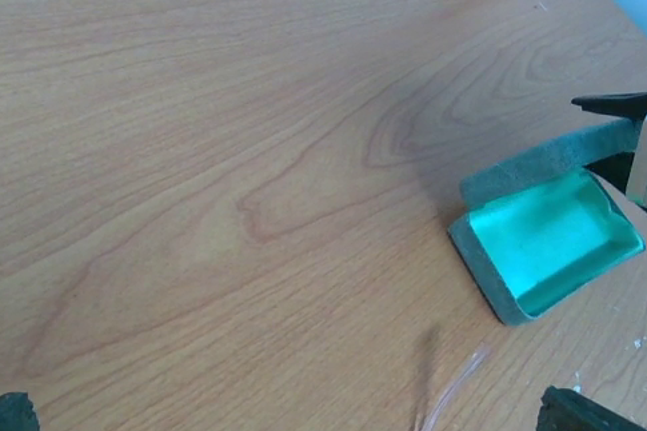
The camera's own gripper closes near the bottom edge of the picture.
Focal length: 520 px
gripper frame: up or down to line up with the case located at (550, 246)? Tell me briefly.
Shift down.
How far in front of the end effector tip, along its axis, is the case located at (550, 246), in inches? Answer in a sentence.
The remaining forward travel before the fingers are even with the case located at (550, 246) is 8.4 inches.
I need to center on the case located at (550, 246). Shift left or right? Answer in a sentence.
With the gripper as reference, the case located at (550, 246) sits to the right.
